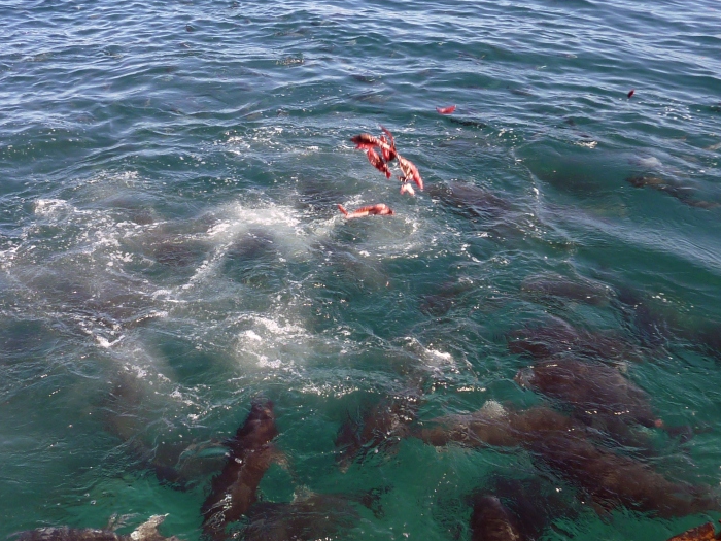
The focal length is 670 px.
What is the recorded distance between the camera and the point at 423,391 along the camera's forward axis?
32.1 feet

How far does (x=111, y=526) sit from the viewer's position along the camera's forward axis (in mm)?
7695

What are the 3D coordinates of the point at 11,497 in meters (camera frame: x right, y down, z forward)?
(-4.33, 2.82, 7.95)

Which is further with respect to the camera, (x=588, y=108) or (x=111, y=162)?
(x=588, y=108)

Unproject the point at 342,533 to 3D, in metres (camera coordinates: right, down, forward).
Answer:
(-0.24, 3.03, 7.93)

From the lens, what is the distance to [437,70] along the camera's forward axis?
783 inches

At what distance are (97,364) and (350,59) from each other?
44.8 feet

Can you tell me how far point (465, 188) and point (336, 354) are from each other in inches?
223

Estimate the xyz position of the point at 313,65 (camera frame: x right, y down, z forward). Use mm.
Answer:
(-1427, -6102, 19563)

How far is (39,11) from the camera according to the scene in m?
22.3

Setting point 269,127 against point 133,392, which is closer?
point 133,392

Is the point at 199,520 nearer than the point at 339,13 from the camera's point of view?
Yes

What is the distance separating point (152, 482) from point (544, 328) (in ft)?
20.8

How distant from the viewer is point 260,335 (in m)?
10.5

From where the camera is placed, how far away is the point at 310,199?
547 inches

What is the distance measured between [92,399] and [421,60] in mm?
15148

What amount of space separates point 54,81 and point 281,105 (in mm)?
6616

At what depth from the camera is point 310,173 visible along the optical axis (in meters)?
14.6

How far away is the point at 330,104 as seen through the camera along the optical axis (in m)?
17.4

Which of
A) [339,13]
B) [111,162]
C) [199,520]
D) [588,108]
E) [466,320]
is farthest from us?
[339,13]

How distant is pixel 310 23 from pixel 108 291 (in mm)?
14818

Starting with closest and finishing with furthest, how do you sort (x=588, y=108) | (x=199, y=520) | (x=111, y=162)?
(x=199, y=520), (x=111, y=162), (x=588, y=108)

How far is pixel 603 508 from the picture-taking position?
8.46 meters
